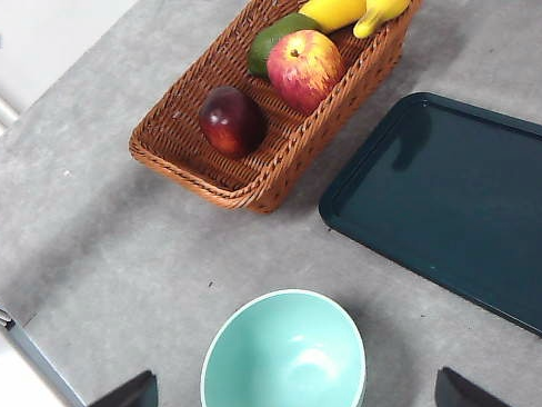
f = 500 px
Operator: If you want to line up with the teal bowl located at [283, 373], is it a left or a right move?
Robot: Left
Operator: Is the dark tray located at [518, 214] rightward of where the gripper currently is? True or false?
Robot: True
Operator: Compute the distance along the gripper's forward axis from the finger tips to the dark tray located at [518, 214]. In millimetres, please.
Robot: 275 millimetres
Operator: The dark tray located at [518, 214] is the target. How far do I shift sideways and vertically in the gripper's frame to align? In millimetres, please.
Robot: 172 millimetres to the right; 32 millimetres down
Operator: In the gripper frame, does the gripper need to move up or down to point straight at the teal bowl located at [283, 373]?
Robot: Down
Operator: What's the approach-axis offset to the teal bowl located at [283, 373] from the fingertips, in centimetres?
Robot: 23 centimetres
